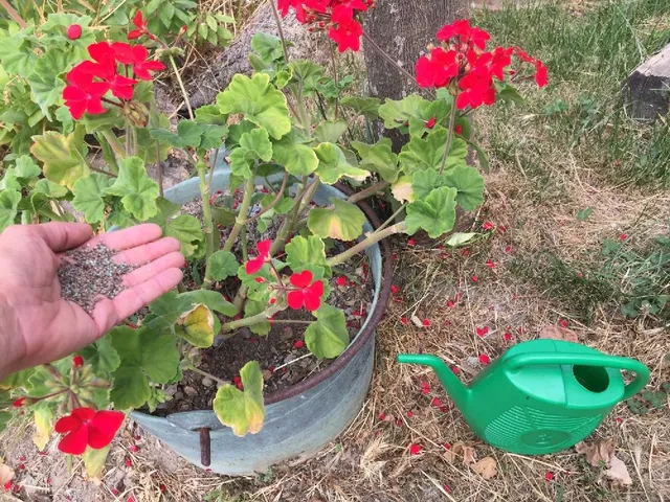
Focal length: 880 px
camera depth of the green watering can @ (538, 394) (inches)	43.4
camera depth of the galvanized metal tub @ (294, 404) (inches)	44.9
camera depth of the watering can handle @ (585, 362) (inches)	40.8
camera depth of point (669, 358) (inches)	52.8
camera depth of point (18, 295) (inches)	37.4
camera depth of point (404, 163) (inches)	45.4
